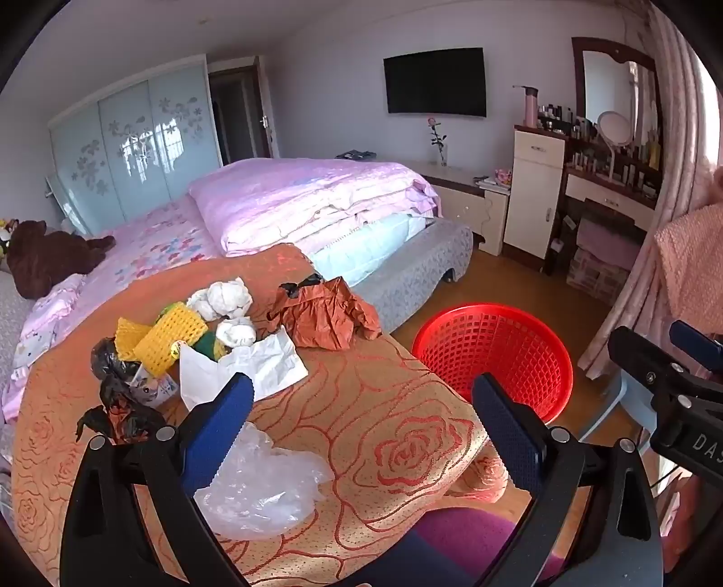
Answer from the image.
> Which is farther away in this picture, the surface at column 173, row 153 or the surface at column 227, row 258?
A: the surface at column 227, row 258 B: the surface at column 173, row 153
B: the surface at column 173, row 153
> How far is the surface at column 148, row 310 from the surface at column 544, row 308?
A: 614 centimetres B: 297 centimetres C: 144 centimetres
C: 144 centimetres
> the surface at column 543, row 273 further from lens than the surface at column 148, row 310
A: Yes B: No
A: Yes
> i need the depth for the surface at column 370, row 216
A: 93 centimetres B: 43 centimetres
A: 93 centimetres
> What distance separates the surface at column 318, row 62 from the camera?
A: 222 centimetres B: 422 centimetres C: 117 centimetres
A: 222 centimetres
> How far is the surface at column 544, row 308 from me, looking through this camera?
A: 56 centimetres B: 113 centimetres
B: 113 centimetres
